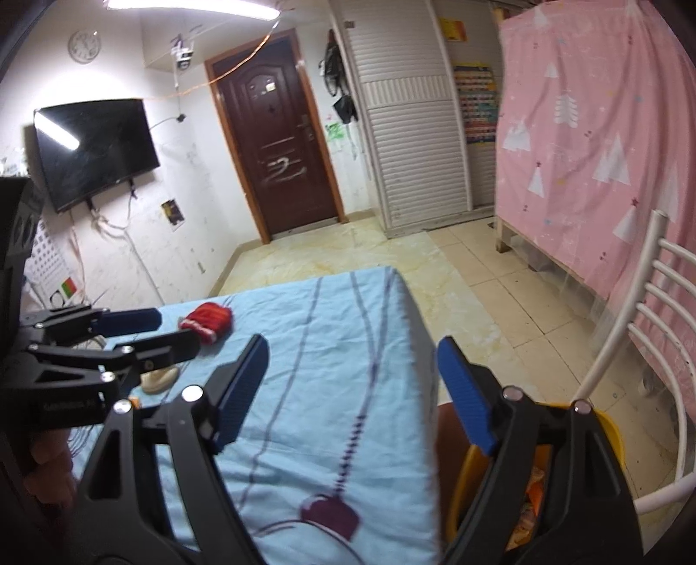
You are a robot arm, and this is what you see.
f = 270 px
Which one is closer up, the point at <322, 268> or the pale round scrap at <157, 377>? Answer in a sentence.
The pale round scrap at <157, 377> is the nearer one.
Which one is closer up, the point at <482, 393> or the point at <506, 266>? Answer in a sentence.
The point at <482, 393> is the nearer one.
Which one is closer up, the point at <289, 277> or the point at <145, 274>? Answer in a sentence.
The point at <145, 274> is the nearer one.
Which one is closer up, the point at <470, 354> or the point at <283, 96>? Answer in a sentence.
The point at <470, 354> is the nearer one.
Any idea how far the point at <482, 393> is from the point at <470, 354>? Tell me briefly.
Best guess: 1.13m.
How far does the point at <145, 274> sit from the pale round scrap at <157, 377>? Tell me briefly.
Close to 1.36m.
